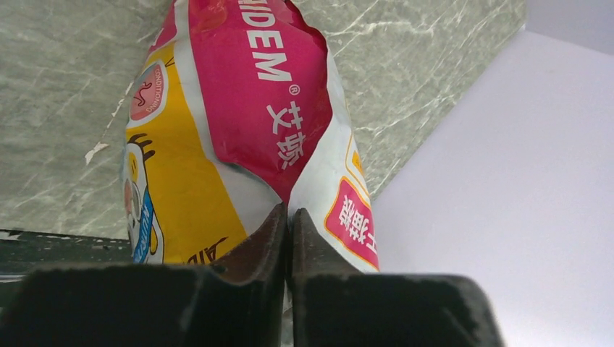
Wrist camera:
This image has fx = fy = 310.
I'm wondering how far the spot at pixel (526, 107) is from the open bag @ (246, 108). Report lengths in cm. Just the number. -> 70.4
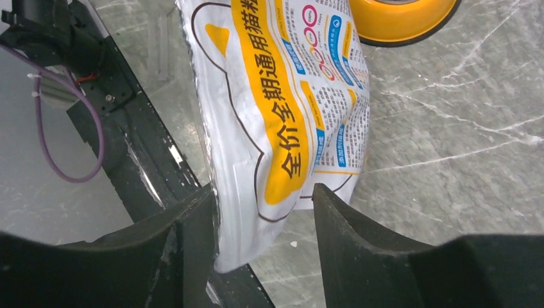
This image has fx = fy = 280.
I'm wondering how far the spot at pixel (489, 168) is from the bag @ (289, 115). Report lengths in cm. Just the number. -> 37.0
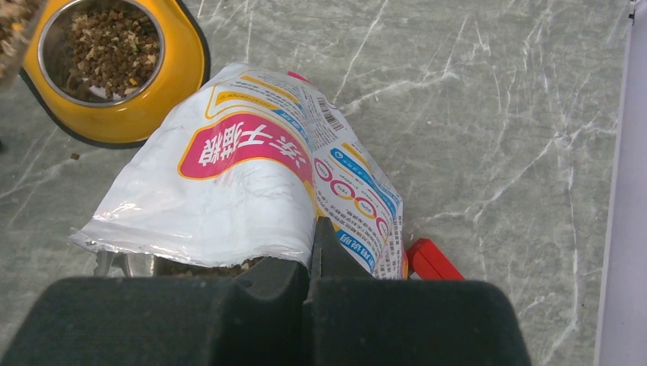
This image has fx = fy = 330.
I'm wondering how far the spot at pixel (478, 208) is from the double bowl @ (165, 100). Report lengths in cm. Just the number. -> 41.6
